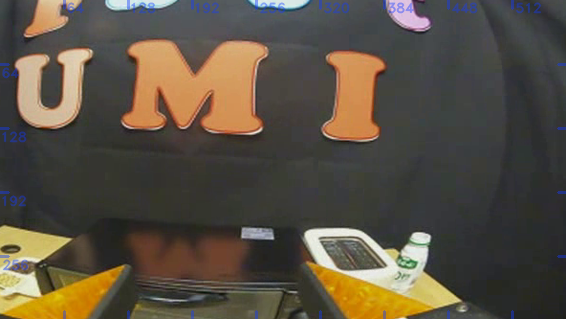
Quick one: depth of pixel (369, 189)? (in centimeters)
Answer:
~88.3 cm
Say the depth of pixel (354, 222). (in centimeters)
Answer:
~88.8 cm
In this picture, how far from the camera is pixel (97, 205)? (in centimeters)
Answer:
~78.3 cm
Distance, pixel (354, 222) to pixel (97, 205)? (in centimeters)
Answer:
~77.0 cm
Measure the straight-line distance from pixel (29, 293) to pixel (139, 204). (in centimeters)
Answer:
~44.9 cm
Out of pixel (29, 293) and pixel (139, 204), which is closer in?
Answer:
pixel (29, 293)
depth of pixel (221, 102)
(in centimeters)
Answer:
~78.7 cm
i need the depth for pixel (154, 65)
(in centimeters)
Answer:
~74.6 cm
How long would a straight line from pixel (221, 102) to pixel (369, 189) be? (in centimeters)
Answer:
~50.7 cm
